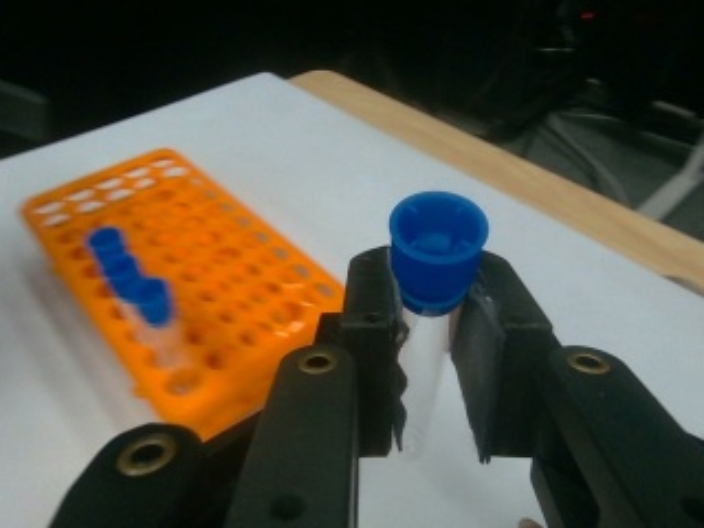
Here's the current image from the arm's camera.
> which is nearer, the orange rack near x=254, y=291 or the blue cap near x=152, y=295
blue cap
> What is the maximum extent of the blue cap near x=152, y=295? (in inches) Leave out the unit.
0.8
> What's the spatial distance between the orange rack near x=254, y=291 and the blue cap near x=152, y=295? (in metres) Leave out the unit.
0.096
